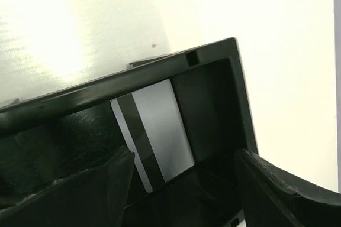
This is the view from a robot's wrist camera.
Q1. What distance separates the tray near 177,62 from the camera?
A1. approx. 11.5 cm

